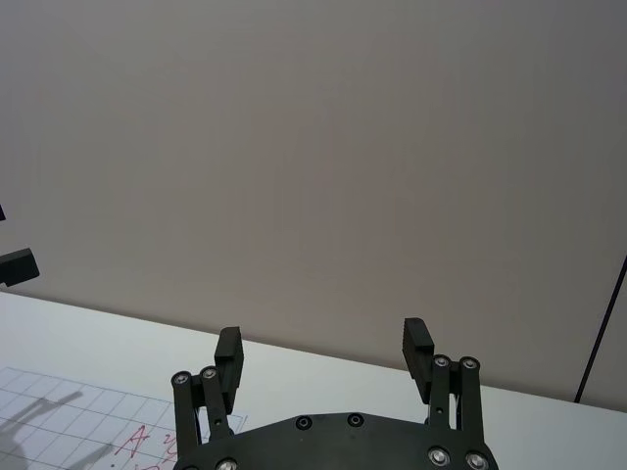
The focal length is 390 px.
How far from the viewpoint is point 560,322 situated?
409mm

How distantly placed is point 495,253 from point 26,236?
59.5 centimetres

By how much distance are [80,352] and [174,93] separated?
31.4 centimetres

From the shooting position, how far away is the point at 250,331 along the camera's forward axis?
495 mm

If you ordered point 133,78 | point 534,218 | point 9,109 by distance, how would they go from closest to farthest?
point 534,218, point 133,78, point 9,109

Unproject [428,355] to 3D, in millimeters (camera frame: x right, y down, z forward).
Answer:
(44, 47, 149)

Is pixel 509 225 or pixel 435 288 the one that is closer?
pixel 509 225

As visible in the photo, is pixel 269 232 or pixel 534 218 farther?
pixel 269 232

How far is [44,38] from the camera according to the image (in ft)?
1.37

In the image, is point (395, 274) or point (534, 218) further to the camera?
point (395, 274)

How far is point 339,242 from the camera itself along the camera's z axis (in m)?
0.43

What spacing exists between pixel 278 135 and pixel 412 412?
12.49 inches

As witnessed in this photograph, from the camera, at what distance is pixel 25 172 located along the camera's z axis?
1.599ft

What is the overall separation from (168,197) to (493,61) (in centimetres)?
36.9

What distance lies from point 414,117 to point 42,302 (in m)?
0.55

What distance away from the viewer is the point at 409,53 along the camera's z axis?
0.35m

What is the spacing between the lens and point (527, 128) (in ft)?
1.16

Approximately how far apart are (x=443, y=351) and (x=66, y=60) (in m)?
0.54

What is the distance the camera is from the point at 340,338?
0.47 metres

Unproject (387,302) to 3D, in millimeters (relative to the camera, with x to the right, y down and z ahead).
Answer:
(83, 77, 443)

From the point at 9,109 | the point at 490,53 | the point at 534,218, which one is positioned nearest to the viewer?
the point at 490,53

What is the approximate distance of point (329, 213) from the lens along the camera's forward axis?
42.2 cm

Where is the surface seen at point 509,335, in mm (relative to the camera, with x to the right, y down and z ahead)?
(217, 112, 426)
